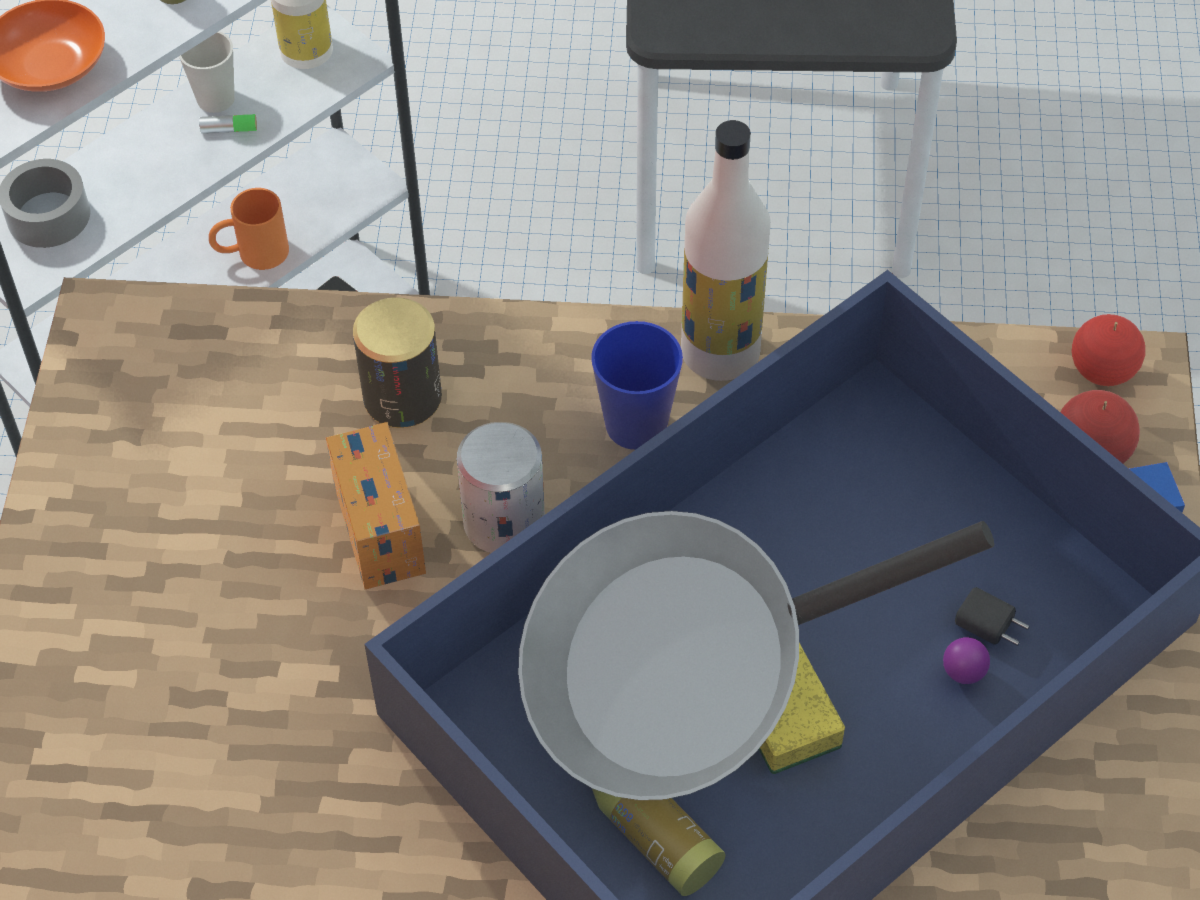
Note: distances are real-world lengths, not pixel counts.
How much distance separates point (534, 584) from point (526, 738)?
0.443 feet

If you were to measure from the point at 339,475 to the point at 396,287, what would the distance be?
139.2cm

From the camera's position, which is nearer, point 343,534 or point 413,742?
point 413,742

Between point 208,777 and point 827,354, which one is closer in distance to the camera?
point 208,777

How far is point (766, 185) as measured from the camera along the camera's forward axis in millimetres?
3512

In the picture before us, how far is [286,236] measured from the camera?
3085 millimetres

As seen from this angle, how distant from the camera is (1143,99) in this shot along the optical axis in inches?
142.05

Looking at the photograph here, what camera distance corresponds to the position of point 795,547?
2.065m

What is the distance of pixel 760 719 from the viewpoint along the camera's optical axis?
6.083ft

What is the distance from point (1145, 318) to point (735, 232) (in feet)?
4.947

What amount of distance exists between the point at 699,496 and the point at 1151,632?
42.2 centimetres

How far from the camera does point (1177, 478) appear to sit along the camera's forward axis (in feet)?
6.915

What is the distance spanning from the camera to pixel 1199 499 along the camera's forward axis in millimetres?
2094

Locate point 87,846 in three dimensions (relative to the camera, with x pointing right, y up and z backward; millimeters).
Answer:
(-425, -329, -1906)

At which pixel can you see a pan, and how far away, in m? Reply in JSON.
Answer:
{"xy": [679, 648], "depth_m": 1.898}

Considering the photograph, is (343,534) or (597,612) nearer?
(597,612)

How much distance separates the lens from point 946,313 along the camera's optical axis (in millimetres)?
3367

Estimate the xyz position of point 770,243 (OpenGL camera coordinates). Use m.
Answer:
(0.256, 0.310, -3.446)

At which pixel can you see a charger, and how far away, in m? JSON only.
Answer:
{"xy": [987, 617], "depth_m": 1.996}
